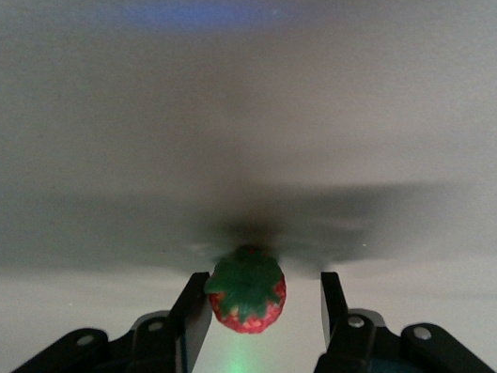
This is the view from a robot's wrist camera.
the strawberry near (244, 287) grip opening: 30 mm.
